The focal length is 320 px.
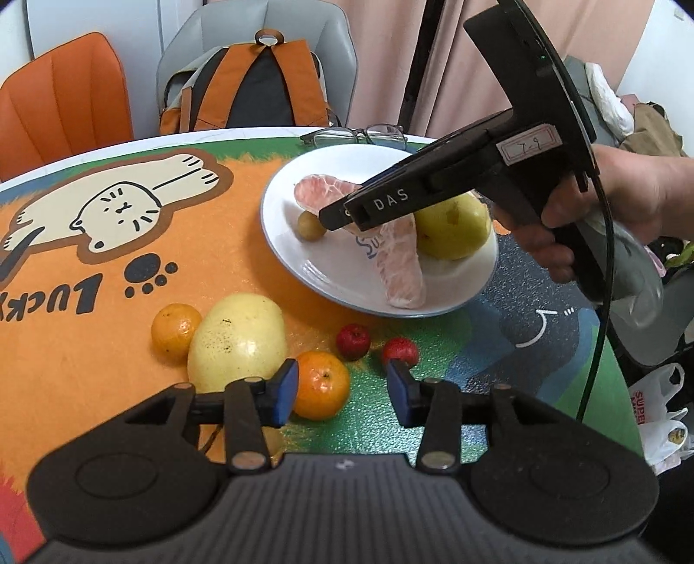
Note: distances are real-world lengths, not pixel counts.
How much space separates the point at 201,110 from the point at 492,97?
1.539 m

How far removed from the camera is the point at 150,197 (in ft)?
0.971

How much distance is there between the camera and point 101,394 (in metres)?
0.180

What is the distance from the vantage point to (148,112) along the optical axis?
2.353 feet

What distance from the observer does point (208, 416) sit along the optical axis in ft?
0.296

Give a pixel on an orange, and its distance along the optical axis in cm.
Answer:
(322, 391), 17.8 cm

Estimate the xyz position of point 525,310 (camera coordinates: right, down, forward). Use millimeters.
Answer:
(174, 20, 274)

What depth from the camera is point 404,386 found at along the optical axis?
0.379ft

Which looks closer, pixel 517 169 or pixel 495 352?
pixel 517 169

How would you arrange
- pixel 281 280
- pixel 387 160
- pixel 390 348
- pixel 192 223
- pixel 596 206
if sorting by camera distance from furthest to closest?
pixel 387 160
pixel 192 223
pixel 281 280
pixel 390 348
pixel 596 206

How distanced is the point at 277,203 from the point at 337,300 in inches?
4.25

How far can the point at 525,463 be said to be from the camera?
0.170 ft

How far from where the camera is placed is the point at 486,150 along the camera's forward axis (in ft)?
0.430

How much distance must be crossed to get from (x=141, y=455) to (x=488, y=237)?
28.7 centimetres

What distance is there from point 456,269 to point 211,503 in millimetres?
263

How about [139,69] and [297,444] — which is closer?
[297,444]

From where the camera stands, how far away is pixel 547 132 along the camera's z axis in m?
0.117

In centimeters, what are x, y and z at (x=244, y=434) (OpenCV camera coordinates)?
(-2.4, 3.6, 7.1)
